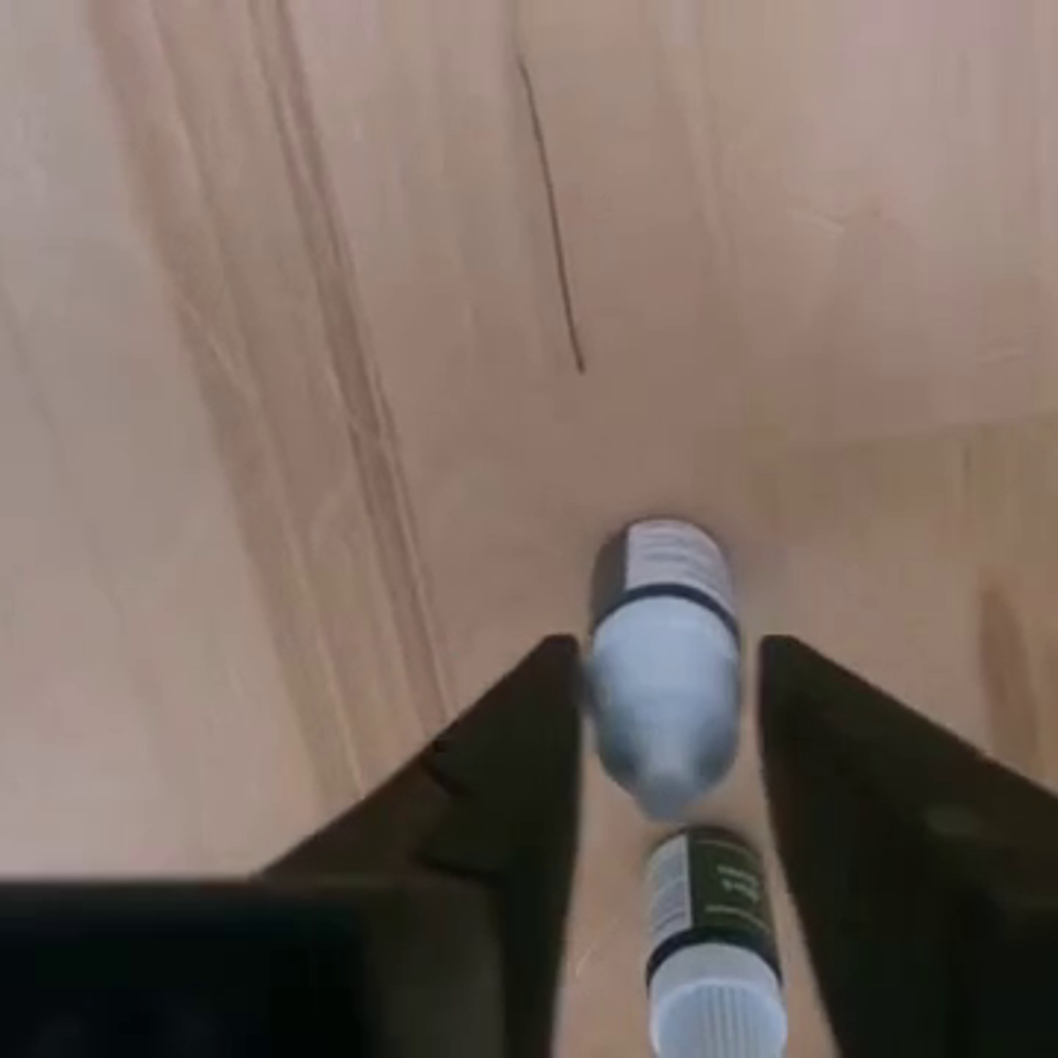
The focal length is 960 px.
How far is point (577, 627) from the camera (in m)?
0.133
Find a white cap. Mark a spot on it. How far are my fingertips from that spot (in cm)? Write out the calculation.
Where the fingertips would meet: pixel (690, 693), depth ≈ 10.9 cm
White cap: pixel (721, 1018), depth ≈ 11.9 cm
Ahead = object depth − fingertip depth = 11.9 − 10.9 = 1.0 cm
Right of the fingertips ≈ 0.5 cm
Down from the fingertips ≈ 4.3 cm
Total distance = √(ahead² + right² + down²) = √(1.0² + 0.5² + 4.3²) = 4.4 cm
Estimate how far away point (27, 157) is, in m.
0.114
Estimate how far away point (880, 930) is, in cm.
7.3
